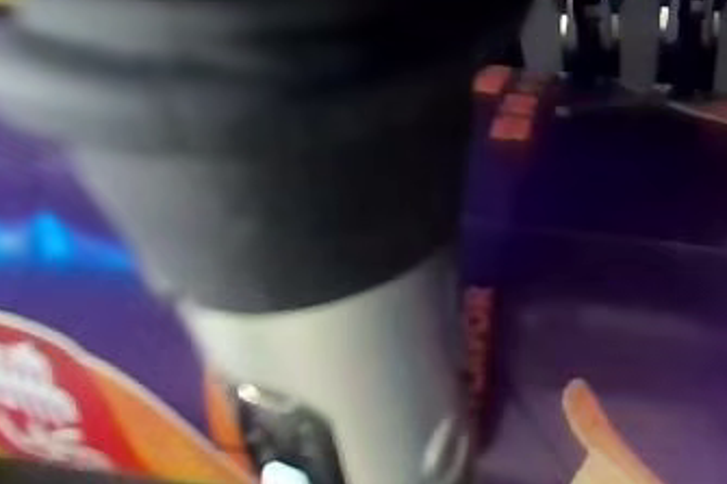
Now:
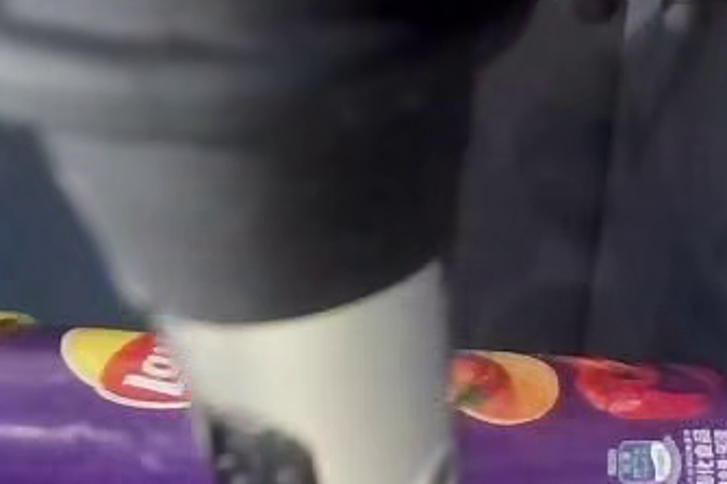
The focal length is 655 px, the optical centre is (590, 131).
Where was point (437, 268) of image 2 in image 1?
on the gripper
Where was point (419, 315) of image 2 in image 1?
on the gripper
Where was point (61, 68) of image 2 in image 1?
on the gripper
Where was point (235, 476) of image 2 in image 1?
on the gripper
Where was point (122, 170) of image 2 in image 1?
on the gripper
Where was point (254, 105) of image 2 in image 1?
on the gripper
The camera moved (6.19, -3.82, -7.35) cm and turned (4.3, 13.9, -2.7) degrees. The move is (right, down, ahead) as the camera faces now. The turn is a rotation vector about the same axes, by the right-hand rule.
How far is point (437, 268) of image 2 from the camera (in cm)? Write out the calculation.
Match in image 1: it moves with the camera, so can't triangulate
Depth: about 7.0 cm
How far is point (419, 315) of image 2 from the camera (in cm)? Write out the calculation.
Match in image 1: it moves with the camera, so can't triangulate
Depth: about 7.0 cm
